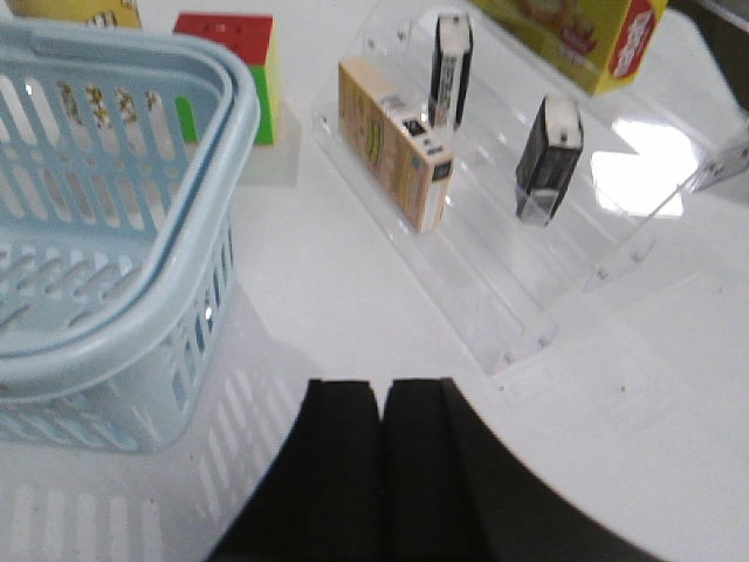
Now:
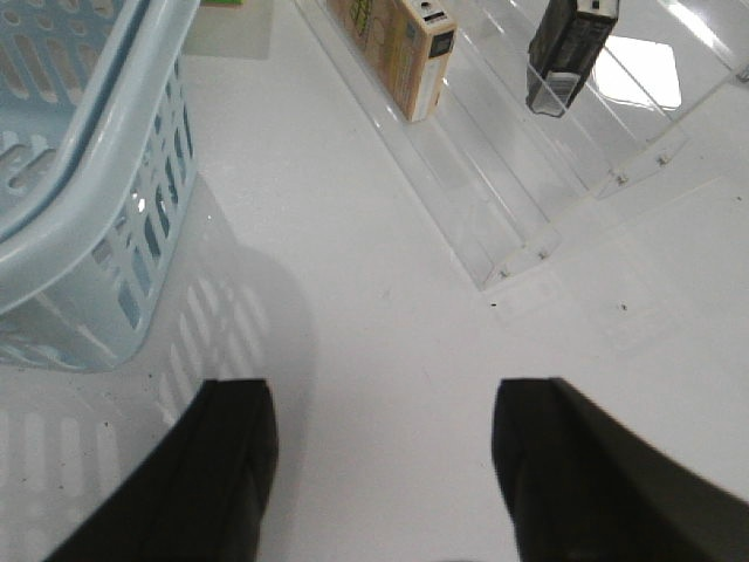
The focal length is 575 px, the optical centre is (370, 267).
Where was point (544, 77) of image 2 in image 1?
[529, 195]
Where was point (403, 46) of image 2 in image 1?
[410, 173]
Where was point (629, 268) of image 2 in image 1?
[621, 356]
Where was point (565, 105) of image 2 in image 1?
[549, 216]
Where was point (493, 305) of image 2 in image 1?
[501, 388]
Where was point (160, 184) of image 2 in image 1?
[208, 289]
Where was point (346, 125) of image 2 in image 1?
[363, 237]
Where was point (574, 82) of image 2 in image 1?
[553, 197]
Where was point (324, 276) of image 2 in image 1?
[345, 367]
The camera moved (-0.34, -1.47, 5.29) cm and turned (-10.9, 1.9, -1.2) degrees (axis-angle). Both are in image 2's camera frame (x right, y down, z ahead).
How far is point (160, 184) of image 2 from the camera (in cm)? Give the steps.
Same point in image 1: (208, 289)
Lens distortion: small
With the camera's turn undone = (208, 289) rotated by (10.9, -1.9, 1.2) degrees = (186, 175)
Parallax in x = 186 - 160 = 26 px
Pixels from centre = 186 - 370 = -184 px
Depth = (focal length * move right - pixels from centre * move ahead) / parallax = (575 * (-0.34) - (-184) * 5.29) / 26 = (-195.5 - (-973.36)) / 26 = 777.86 / 26 = 29.9 cm
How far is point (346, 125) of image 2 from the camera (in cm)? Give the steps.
Same point in image 1: (363, 237)
Lens distortion: small
With the camera's turn undone = (363, 237) rotated by (10.9, -1.9, 1.2) degrees = (345, 124)
Parallax in x = 345 - 346 = -1 px, too small to triangulate
Depth by eye ≈ 43.3 cm
